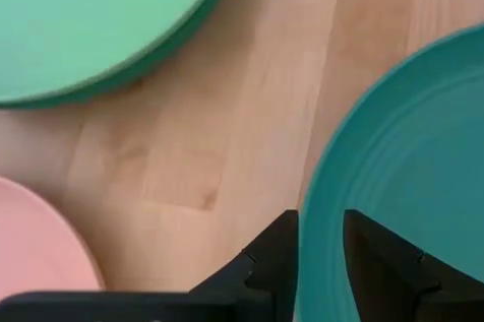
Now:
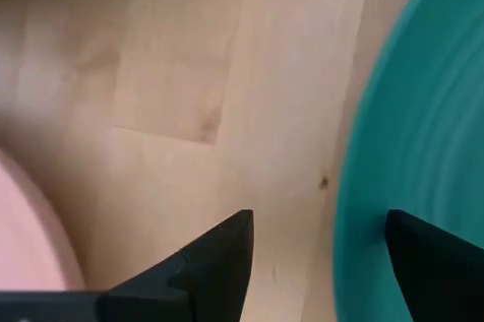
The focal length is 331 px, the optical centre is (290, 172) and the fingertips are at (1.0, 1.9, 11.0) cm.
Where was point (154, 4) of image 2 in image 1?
[175, 115]
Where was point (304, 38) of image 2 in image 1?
[275, 143]
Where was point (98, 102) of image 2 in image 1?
[130, 181]
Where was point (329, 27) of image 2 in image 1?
[291, 138]
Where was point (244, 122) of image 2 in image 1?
[234, 197]
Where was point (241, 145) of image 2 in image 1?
[231, 213]
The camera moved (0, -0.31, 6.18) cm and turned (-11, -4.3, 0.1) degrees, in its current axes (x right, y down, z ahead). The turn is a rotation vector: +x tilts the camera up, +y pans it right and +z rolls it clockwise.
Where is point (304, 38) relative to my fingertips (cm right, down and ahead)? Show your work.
Same point in image 1: (275, 143)
Lens distortion: small
Without the rotation = (275, 143) rotated by (11, 4.3, -0.1) degrees = (300, 77)
Disparity in y = 77 - 38 = 39 px
Pixels from centre = 77 - 172 = -95 px
Depth = (focal length · move down - pixels from centre · move ahead) / disparity = (331 · (-0.31) - (-95) · 6.18) / 39 = (-102.61 - (-587.1)) / 39 = 484.49 / 39 = 12.4 cm
Right of the camera = (x - centre x) · depth / focal length = (304 - 290) · 12.4 / 331 = 0.5 cm
Down from the camera = (y - centre y) · depth / focal length = (38 - 172) · 12.4 / 331 = -5.0 cm
From the fingertips = (right, down, depth) - fingertips = (0.5, -5.0, 12.4) - (1.0, 1.9, 11.0) = (-0.5, -6.9, 1.4) cm
Is that point where the fingertips would close? no
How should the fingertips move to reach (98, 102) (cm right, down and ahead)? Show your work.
Same point in image 1: (130, 181)
Lens distortion: small
Without the rotation = (130, 181) rotated by (11, 4.3, -0.1) degrees = (158, 118)
Disparity in x = 158 - 98 = 60 px
Pixels from centre = 158 - 290 = -132 px
Depth = (focal length · move right - pixels from centre · move ahead) / disparity = (331 · 0 - (-132) · 6.18) / 60 = (0 - (-815.76)) / 60 = 815.76 / 60 = 13.6 cm
Right of the camera = (x - centre x) · depth / focal length = (98 - 290) · 13.6 / 331 = -7.9 cm
Down from the camera = (y - centre y) · depth / focal length = (102 - 172) · 13.6 / 331 = -2.9 cm
From the fingertips = (right, down, depth) - fingertips = (-7.9, -2.9, 13.6) - (1.0, 1.9, 11.0) = (-8.9, -4.8, 2.6) cm
Is that point where the fingertips would close? no
